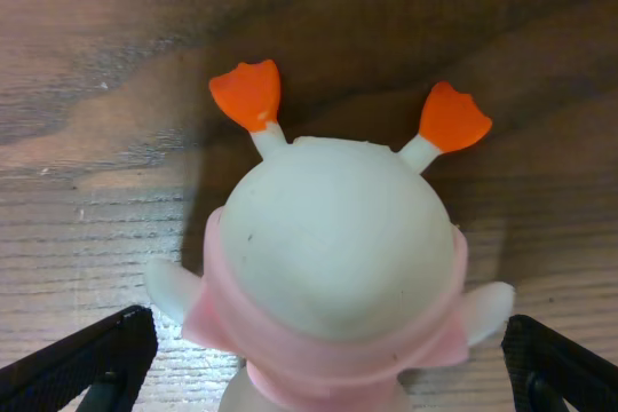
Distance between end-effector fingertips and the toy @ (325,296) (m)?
0.034 m
